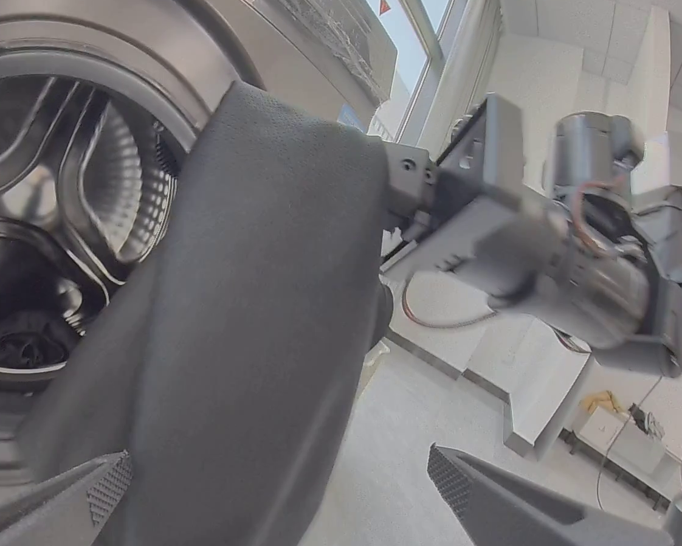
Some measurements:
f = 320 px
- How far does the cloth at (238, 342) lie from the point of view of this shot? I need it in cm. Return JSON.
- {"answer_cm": 11}
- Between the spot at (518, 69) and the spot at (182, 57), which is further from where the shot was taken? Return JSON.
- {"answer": "spot at (518, 69)"}
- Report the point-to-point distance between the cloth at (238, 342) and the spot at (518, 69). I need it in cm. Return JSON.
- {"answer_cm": 317}
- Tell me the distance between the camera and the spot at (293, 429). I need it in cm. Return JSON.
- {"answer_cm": 11}
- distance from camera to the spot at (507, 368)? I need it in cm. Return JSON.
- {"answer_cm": 235}
